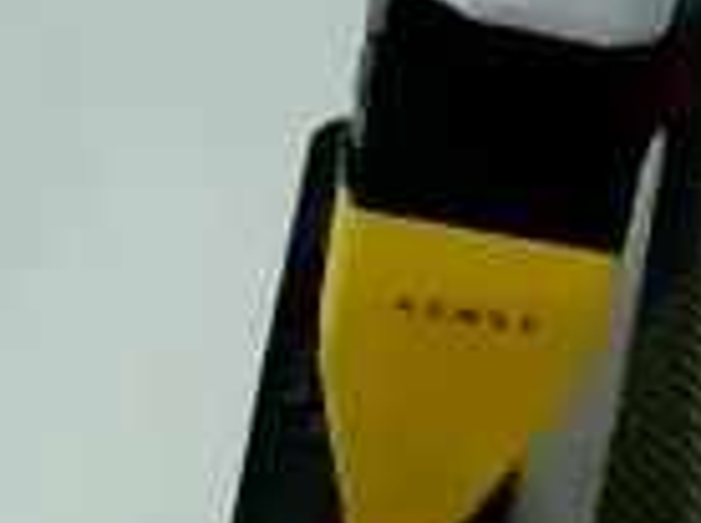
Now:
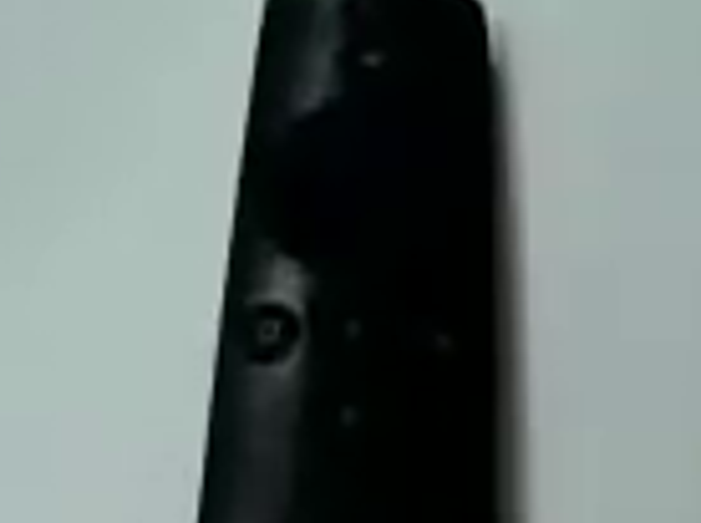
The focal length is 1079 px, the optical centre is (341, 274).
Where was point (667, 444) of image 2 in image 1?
out of view
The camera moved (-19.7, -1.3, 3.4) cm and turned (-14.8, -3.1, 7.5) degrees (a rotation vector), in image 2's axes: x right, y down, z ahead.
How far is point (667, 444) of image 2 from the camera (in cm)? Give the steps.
In image 1: out of view, so can't triangulate
Depth by eye ≈ 14.7 cm
